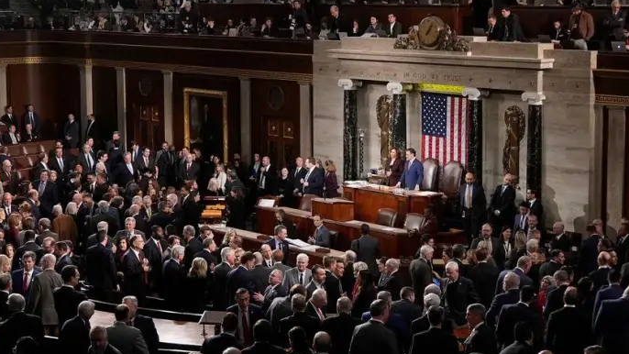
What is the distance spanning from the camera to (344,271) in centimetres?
1514

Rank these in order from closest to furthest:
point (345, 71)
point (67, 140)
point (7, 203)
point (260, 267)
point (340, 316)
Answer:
point (340, 316) → point (260, 267) → point (7, 203) → point (345, 71) → point (67, 140)

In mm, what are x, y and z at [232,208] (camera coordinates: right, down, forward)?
(-1537, 596, 23014)

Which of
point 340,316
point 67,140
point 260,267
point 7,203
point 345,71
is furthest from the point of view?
point 67,140

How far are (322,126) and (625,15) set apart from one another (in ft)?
22.7

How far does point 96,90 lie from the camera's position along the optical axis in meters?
31.1

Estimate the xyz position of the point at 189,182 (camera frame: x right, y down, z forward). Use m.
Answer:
(-2.26, 0.10, 22.24)

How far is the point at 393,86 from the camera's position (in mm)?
23221

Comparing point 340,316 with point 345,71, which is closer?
point 340,316

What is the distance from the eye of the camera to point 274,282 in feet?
43.5

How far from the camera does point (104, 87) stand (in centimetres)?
3086

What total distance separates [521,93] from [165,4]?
1255 cm

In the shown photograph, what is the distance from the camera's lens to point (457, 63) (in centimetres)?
2185

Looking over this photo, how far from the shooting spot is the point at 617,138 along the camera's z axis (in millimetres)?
19982

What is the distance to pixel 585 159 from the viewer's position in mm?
20194

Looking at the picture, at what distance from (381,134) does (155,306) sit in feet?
31.4

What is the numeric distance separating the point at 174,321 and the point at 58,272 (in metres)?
1.45

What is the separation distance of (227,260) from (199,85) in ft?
45.2

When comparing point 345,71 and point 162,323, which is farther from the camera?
point 345,71

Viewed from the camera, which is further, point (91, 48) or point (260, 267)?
point (91, 48)

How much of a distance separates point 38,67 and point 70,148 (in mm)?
4311

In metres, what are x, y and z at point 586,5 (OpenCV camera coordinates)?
(4.62, -2.92, 20.90)

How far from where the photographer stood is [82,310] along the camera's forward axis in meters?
10.3
